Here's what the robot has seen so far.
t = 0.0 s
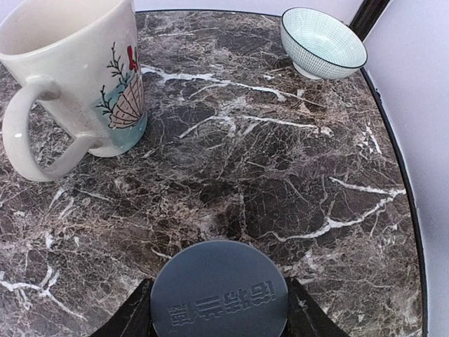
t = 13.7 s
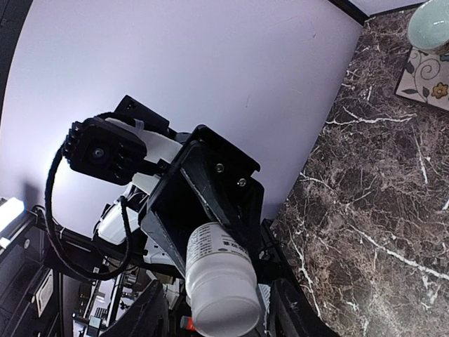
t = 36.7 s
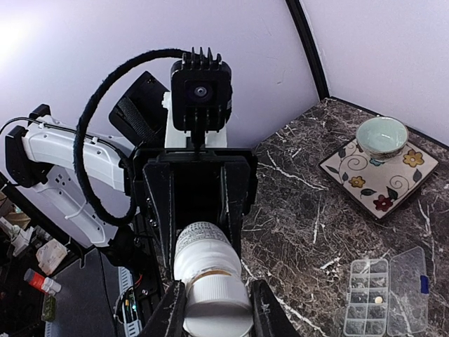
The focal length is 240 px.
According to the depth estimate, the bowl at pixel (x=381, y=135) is 449 mm from the camera.
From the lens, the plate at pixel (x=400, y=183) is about 386 mm away.
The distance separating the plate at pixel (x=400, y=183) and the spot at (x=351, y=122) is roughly 257 mm.
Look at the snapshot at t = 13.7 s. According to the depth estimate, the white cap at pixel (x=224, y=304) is 80 mm from the camera.
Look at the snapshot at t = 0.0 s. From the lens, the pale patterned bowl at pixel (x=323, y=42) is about 267 mm away.
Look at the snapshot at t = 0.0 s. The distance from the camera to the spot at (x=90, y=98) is 128 mm.
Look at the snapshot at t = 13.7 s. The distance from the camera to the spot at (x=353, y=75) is 535 mm.
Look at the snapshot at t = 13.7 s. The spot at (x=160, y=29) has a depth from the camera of 535 mm.
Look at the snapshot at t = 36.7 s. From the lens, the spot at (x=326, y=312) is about 310 mm away.
